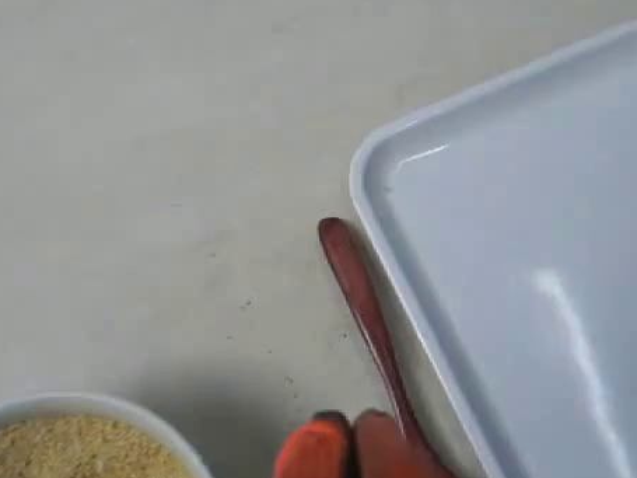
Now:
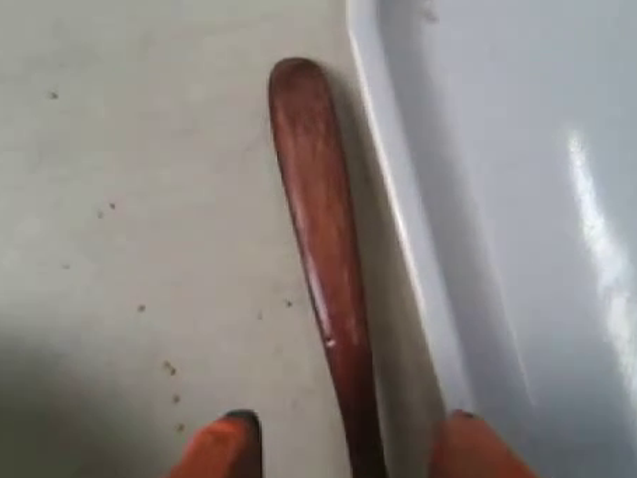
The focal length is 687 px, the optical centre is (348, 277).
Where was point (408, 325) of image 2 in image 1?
[407, 336]
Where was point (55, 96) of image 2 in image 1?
[213, 254]
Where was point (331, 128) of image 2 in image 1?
[352, 246]
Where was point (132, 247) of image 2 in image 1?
[261, 321]
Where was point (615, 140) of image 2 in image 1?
[487, 231]
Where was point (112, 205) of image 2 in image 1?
[248, 302]
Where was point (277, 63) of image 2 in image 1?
[320, 221]
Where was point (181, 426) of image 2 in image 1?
[299, 409]
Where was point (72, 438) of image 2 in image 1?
[244, 425]
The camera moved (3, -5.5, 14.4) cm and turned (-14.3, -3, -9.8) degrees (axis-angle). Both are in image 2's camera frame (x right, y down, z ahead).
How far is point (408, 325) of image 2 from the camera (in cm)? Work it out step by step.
In image 1: (407, 336)
Lens distortion: small
Without the rotation = (407, 336) rotated by (14.3, 3, 9.8) degrees = (448, 177)
Shift in y = 177 - 325 = -148 px
Pixels from centre = 177 - 277 = -100 px
Depth = (focal length * move down - pixels from centre * move ahead) / shift = (687 * (-5.5) - (-100) * 14.4) / (-148) = (-3778.5 - (-1440)) / (-148) = -2338.5 / (-148) = 15.8 cm
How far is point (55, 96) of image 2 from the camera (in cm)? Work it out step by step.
In image 1: (213, 254)
Lens distortion: small
Without the rotation = (213, 254) rotated by (14.3, 3, 9.8) degrees = (266, 58)
Shift in x = 266 - 55 = 211 px
Pixels from centre = 266 - 348 = -82 px
Depth = (focal length * move right - pixels from centre * move ahead) / shift = (687 * 3 - (-82) * 14.4) / 211 = (2061 - (-1180.8)) / 211 = 3241.8 / 211 = 15.4 cm
